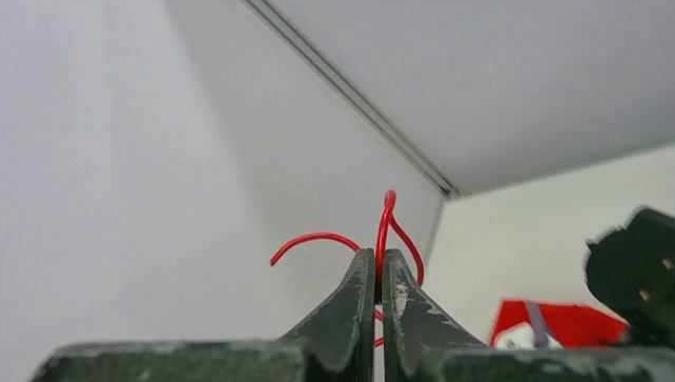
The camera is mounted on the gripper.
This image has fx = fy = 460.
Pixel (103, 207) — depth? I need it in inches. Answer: 25.6 in.
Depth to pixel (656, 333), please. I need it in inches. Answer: 10.4 in.
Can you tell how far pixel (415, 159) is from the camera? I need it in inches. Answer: 42.7 in.
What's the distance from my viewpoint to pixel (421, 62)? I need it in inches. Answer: 34.5 in.
